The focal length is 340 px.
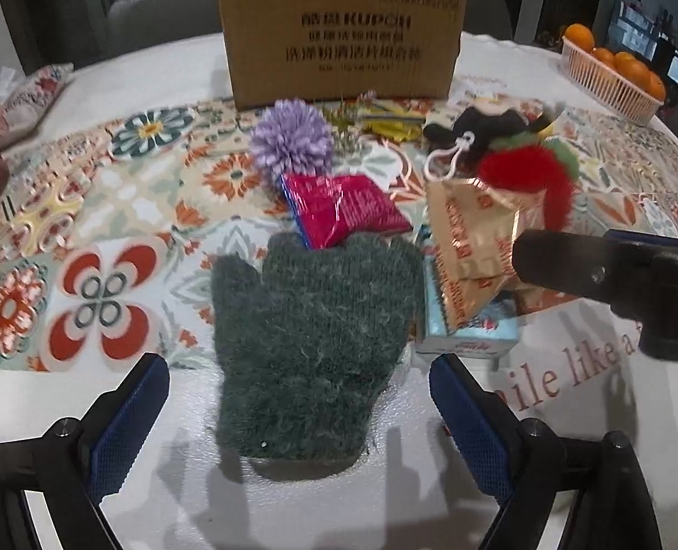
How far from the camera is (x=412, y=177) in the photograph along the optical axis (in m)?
0.253

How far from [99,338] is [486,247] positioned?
21.2cm

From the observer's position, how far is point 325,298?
144 mm

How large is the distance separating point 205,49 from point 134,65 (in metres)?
0.125

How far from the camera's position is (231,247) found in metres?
0.206

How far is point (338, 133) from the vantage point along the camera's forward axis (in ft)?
0.922

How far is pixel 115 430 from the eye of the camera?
0.221 ft

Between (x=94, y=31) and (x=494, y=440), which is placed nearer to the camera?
(x=494, y=440)

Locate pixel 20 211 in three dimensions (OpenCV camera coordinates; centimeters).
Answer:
(-30.1, -5.9, 21.6)

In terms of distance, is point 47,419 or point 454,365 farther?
point 47,419

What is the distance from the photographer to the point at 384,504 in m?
0.131

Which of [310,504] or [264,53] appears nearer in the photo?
[310,504]

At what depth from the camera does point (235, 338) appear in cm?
12.2

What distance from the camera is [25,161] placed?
26.1cm

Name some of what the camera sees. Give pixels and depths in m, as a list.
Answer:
- dark green knit glove (312, 329): 0.132 m

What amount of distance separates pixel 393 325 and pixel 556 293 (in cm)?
13.9

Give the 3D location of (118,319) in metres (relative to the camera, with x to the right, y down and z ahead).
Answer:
(-0.129, 0.028, 0.171)

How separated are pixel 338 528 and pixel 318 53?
1.120 feet
